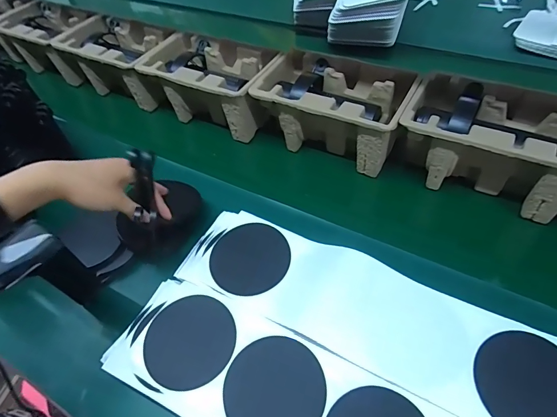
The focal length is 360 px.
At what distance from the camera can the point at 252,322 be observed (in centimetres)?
37.8

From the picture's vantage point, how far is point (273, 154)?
642mm

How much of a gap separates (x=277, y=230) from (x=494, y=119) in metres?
0.341

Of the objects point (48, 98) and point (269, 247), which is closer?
point (269, 247)

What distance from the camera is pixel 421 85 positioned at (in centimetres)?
51.8

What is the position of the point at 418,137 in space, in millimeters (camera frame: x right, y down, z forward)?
(190, -97, 485)

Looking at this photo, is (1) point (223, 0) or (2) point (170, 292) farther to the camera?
(1) point (223, 0)

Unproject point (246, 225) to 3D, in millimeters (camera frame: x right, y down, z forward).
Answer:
(-41, 22, 450)

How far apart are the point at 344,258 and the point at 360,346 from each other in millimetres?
96

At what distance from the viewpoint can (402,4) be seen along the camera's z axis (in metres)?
0.726

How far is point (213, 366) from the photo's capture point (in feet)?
1.162

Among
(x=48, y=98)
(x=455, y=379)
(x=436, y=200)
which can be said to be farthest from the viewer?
(x=48, y=98)

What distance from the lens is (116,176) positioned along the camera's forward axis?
0.381 metres

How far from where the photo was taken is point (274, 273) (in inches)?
16.05

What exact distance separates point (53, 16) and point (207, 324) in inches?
33.44

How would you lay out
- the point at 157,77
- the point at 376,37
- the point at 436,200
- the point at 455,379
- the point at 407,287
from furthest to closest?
the point at 376,37 → the point at 157,77 → the point at 436,200 → the point at 407,287 → the point at 455,379

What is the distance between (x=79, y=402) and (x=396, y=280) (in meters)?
0.362

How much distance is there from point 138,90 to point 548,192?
2.230ft

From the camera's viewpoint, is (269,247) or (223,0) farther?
(223,0)

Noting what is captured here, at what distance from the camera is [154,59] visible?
64.2 cm

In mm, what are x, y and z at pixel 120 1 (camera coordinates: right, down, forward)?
(-567, -743, 1286)

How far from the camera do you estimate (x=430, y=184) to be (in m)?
0.526

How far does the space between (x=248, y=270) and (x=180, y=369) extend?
0.403 feet
